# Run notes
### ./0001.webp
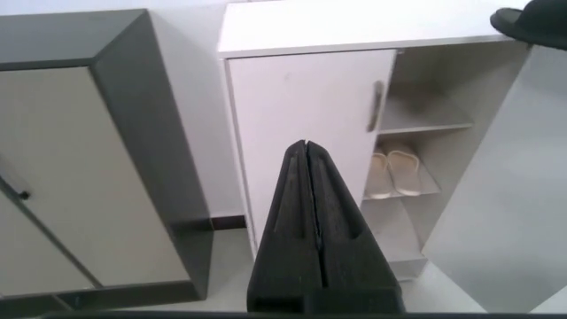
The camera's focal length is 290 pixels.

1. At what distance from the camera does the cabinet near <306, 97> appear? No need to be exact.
Approximately 17 inches.
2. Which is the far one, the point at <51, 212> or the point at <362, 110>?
The point at <51, 212>.
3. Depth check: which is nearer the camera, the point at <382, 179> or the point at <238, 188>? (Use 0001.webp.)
The point at <382, 179>.
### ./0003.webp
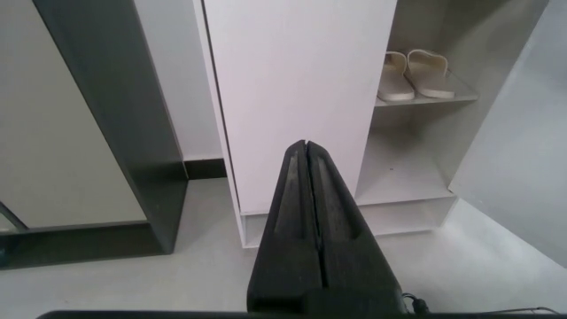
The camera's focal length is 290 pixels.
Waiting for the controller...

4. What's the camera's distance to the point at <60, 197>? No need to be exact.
Approximately 21 inches.
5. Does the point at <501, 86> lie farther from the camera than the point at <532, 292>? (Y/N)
N.
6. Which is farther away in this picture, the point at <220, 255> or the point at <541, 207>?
The point at <220, 255>.
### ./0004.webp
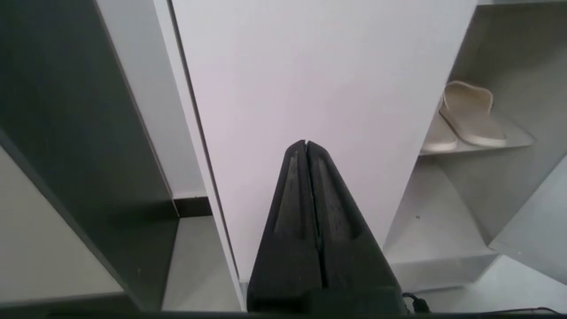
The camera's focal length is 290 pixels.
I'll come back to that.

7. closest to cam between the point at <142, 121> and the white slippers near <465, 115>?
The white slippers near <465, 115>.
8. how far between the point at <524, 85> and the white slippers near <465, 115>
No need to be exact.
Approximately 4 inches.
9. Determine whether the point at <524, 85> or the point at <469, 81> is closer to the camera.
The point at <524, 85>.
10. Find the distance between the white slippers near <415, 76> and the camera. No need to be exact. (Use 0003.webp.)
Approximately 23 inches.
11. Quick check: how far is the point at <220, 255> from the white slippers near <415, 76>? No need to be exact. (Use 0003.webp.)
Approximately 23 inches.
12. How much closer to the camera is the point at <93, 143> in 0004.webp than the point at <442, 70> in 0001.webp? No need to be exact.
11 inches.
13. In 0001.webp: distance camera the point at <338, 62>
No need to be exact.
Approximately 16 inches.
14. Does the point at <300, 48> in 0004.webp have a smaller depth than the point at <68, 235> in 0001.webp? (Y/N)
Y.
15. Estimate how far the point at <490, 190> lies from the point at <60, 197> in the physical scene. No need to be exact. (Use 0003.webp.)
Approximately 32 inches.
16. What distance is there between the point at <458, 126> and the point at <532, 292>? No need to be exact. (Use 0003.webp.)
Approximately 16 inches.
